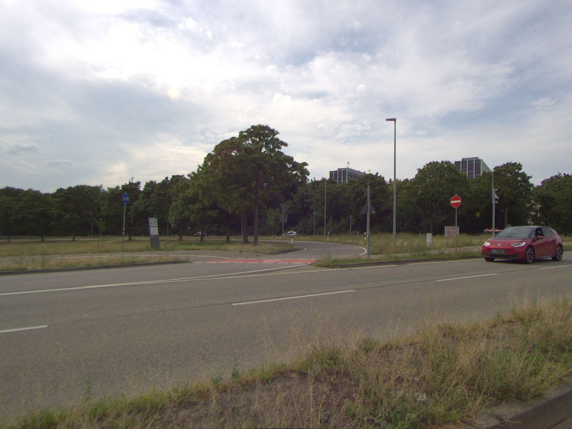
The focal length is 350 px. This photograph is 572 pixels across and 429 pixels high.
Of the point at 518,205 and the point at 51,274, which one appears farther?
the point at 518,205

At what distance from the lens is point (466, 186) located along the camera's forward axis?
56597 millimetres

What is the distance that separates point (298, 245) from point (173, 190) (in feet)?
120

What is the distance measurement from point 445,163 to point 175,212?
4678 centimetres

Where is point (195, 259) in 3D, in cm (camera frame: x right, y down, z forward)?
(-441, 212, 1713)

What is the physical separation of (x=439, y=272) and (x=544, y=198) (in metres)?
62.8

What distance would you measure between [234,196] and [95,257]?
14745mm

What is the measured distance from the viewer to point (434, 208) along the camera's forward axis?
69.3 m

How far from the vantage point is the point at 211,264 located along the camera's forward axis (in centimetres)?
1440

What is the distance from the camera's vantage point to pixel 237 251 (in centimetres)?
2193

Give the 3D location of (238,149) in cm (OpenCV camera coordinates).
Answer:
(-410, -536, 3030)

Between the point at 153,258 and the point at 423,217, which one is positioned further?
the point at 423,217

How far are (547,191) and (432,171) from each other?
19748 mm

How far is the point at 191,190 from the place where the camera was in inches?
1979

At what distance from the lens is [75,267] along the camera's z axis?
13255 millimetres

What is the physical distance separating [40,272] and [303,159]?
24432 millimetres

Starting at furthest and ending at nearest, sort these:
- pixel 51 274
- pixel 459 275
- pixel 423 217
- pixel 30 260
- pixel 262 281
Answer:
pixel 423 217, pixel 30 260, pixel 51 274, pixel 459 275, pixel 262 281

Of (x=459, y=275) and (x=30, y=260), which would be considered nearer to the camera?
(x=459, y=275)

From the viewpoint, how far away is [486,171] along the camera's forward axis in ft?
191

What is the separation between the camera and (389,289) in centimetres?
808

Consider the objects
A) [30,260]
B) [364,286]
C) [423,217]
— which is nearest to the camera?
[364,286]

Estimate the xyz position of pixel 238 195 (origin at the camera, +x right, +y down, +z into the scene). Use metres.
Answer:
(-3.93, -1.54, 29.51)

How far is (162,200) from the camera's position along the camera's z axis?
71058 millimetres
